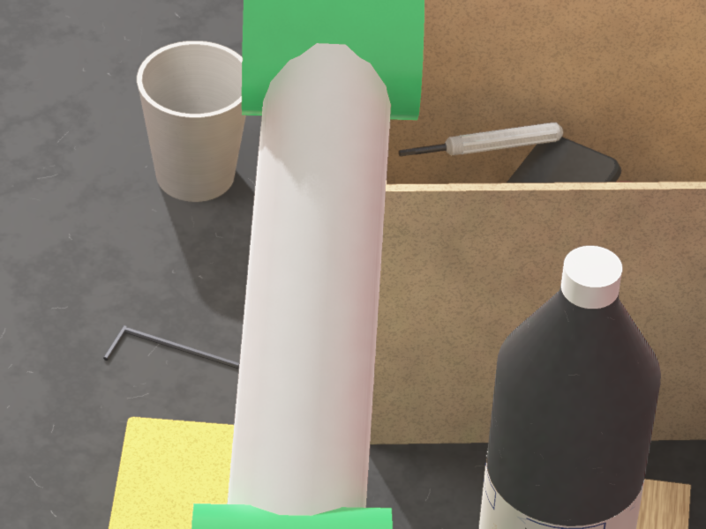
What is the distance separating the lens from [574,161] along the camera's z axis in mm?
1793

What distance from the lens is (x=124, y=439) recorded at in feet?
5.61

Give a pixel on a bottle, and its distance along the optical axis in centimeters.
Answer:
(572,409), 146.5 centimeters

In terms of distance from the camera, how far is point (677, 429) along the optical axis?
1770 mm

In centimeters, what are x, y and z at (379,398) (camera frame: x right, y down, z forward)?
(1.7, 8.3, 173.5)

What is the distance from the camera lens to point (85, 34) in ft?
6.67

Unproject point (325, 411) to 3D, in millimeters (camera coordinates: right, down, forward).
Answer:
(-9, 49, 943)

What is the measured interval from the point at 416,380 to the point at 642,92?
0.26m

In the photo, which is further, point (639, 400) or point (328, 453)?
point (639, 400)

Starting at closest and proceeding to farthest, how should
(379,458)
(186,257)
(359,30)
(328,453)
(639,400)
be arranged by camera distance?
(328,453) → (359,30) → (639,400) → (379,458) → (186,257)

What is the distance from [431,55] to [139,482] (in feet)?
1.11

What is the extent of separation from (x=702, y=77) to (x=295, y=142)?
863 mm

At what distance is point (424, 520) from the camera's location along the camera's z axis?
1723 millimetres

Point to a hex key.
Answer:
(168, 344)

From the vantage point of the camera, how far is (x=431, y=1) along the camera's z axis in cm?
176.3

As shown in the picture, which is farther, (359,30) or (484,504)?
(484,504)

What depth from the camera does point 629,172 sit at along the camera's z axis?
1.88m

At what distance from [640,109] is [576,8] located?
0.10 meters

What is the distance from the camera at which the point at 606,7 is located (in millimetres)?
1774
